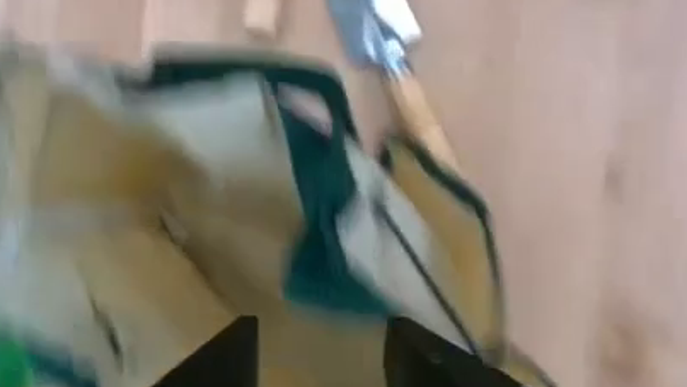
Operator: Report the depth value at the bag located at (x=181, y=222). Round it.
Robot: 0.26 m.
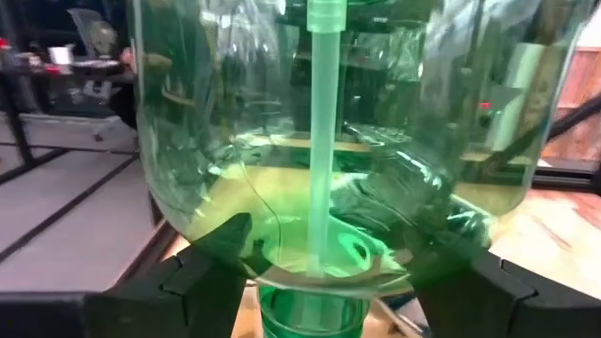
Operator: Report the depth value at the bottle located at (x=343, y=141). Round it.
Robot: 0.07 m.
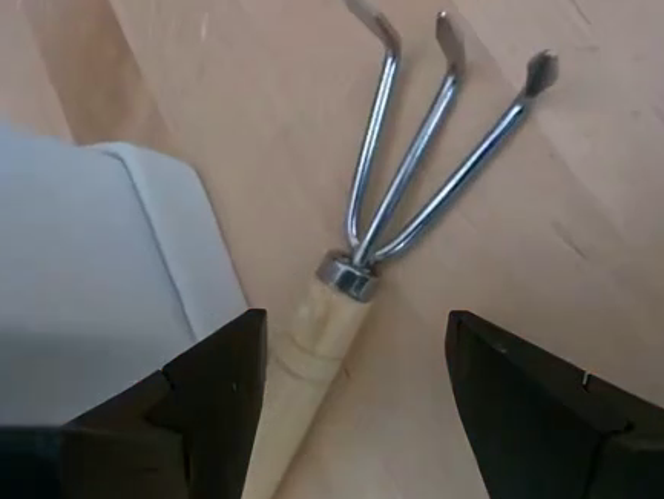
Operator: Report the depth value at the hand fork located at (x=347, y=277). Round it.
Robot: 0.12 m.
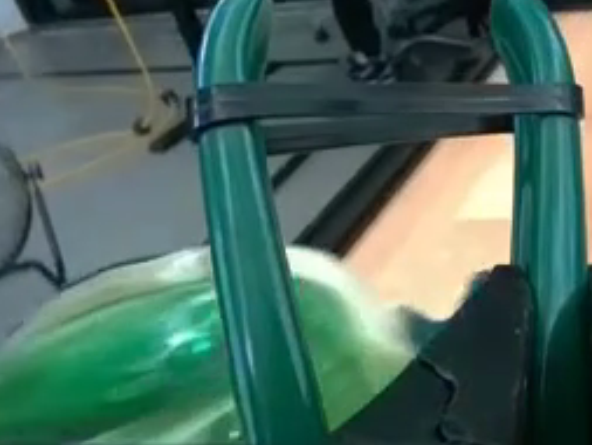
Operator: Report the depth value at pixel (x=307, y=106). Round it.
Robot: 0.10 m.
